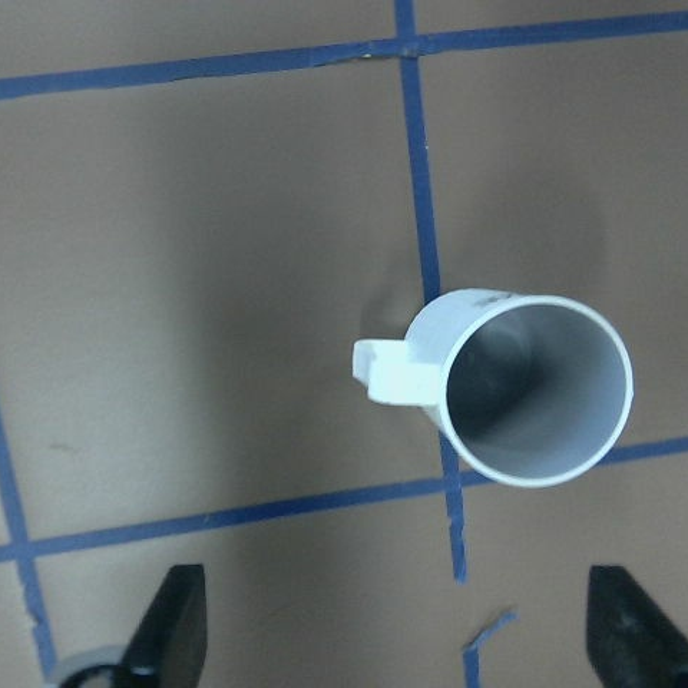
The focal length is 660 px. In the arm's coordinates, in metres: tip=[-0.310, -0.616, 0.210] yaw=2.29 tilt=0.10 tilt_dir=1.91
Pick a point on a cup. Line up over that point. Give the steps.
Cup: at (523, 379)
Going straight down, the gripper lands at: (326, 396)
Offset right in the image ≈ 0.111 m
Offset up in the image ≈ 0.007 m
Image right, in the arm's axes = (cos(yaw), sin(yaw)) = (cos(2.29), sin(2.29)) = (-0.659, 0.752)
Image up, in the arm's axes = (-sin(yaw), cos(yaw)) = (-0.752, -0.659)
Move = offset right · image right + offset up · image up = 0.111 · (-0.659, 0.752) + 0.007 · (-0.752, -0.659) = (-0.078, 0.079) m
Goal = tip + move = (-0.310, -0.616) + (-0.078, 0.079) = (-0.388, -0.537) m
Distance to move = √((-0.078)² + 0.079²) = 0.111 m
Lined up to begin with (within 0.02 m)? 0.111 ≥ 0.02, so no
